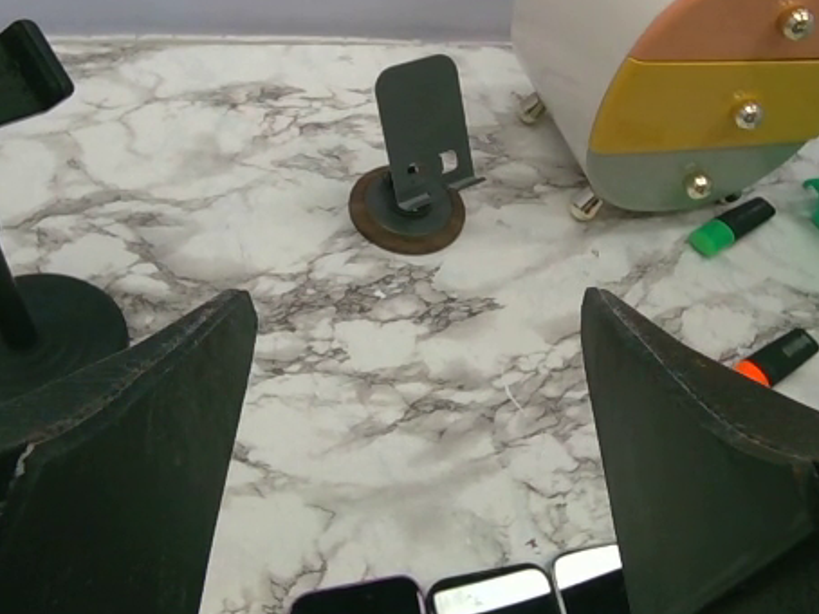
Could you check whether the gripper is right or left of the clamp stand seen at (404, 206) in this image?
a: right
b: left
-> a
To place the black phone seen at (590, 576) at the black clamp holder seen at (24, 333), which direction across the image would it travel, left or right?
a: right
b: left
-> b
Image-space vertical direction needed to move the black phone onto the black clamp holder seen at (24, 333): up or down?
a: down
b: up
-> b
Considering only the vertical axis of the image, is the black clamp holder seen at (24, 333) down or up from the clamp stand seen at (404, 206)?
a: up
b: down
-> b
